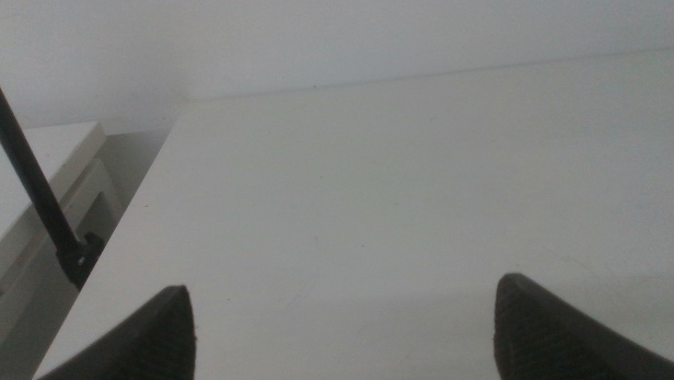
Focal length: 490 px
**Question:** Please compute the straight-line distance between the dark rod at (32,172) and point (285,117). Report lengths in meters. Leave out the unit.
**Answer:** 0.262

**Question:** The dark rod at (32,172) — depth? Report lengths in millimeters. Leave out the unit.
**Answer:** 440

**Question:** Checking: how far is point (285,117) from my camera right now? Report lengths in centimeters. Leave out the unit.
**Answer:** 58.1

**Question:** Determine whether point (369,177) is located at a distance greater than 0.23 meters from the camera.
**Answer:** yep

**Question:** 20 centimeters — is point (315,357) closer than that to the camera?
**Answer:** nope

